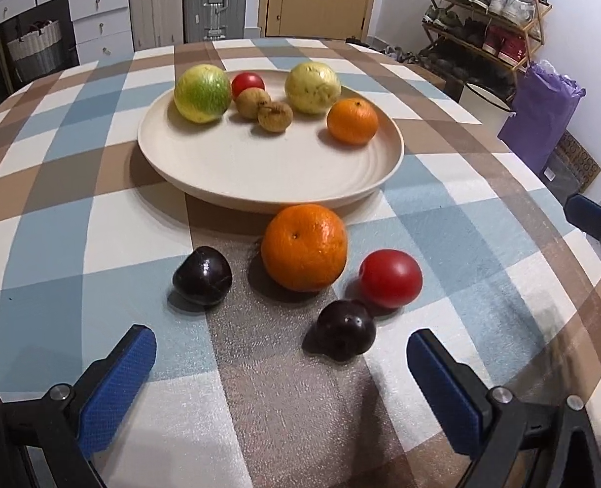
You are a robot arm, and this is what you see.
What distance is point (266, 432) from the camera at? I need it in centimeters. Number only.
10.6
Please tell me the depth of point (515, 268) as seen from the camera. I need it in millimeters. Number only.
185
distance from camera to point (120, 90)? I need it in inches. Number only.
10.8
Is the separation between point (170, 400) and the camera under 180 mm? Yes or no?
Yes
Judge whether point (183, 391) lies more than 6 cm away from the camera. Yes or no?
Yes
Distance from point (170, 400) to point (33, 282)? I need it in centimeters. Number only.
10.9
